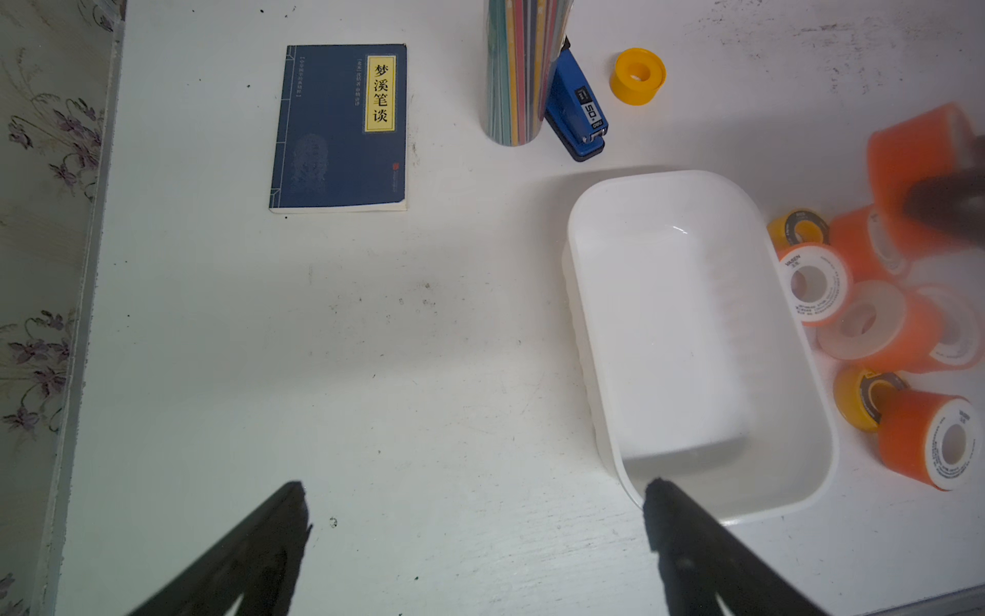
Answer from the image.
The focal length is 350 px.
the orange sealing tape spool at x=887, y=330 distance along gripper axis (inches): 6.7
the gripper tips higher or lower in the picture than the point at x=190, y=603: higher
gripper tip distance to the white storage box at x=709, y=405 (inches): 11.3
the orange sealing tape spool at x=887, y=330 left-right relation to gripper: right
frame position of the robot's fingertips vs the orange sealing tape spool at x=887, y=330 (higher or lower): lower
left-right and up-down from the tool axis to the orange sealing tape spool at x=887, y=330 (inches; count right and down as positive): [12.4, 2.0]
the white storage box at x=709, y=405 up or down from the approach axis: down
